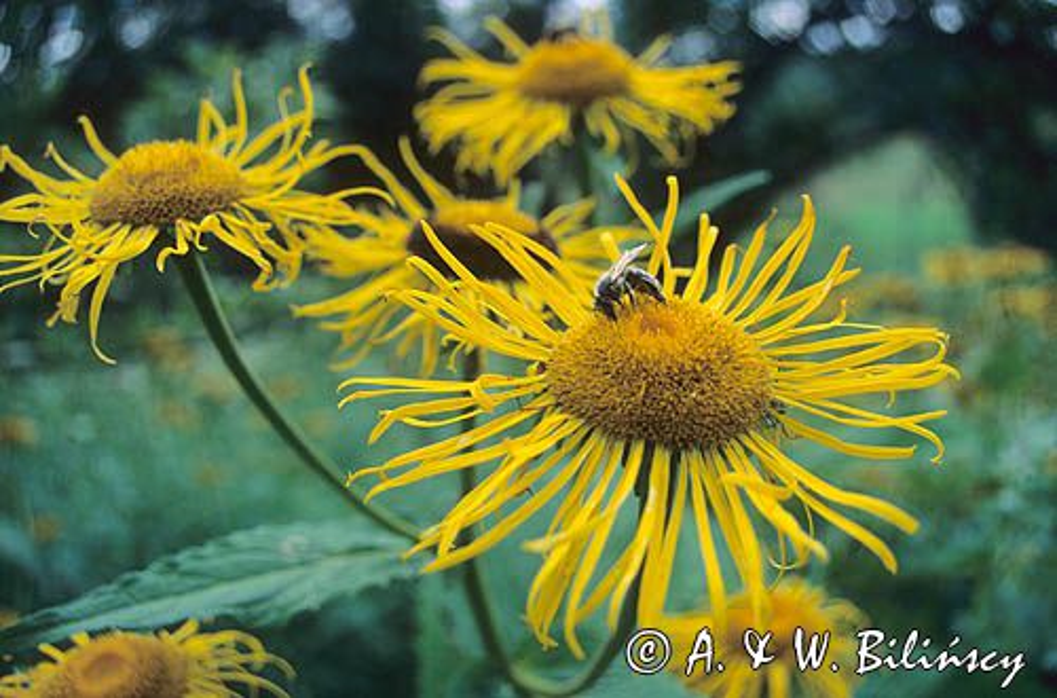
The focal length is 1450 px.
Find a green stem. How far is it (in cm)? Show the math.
Position in the image: (267, 402)
Edge pixels: (178, 261), (409, 538)
Apparent span = sqrt((409 - 178)^2 + (538 - 261)^2) = 361 px
Real span: about 6.0 cm
Depth = focal length * real span / apparent span = 1450 * 6.0 / 361 = 24.1 cm
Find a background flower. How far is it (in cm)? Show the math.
Position in the image: (457, 233)
Edge pixels: (297, 309), (639, 229)
Apparent span = sqrt((639 - 297)^2 + (309 - 229)^2) = 351 px
Real span: about 6.6 cm
Depth = focal length * real span / apparent span = 1450 * 6.6 / 351 = 27.3 cm
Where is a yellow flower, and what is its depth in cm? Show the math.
Position in the image: (654, 415)
Edge pixels: (354, 474), (950, 373)
Apparent span = sqrt((950 - 354)^2 + (474 - 373)^2) = 604 px
Real span: about 8.7 cm
Depth = focal length * real span / apparent span = 1450 * 8.7 / 604 = 20.9 cm
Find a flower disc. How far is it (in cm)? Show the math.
Position in the image: (662, 375)
Edge pixels: (548, 364), (770, 386)
Apparent span = sqrt((770 - 548)^2 + (386 - 364)^2) = 223 px
Real span: about 3.2 cm
Depth = focal length * real span / apparent span = 1450 * 3.2 / 223 = 20.8 cm
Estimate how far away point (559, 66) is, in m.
0.343
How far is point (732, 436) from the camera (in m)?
0.205
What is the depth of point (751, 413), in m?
0.208
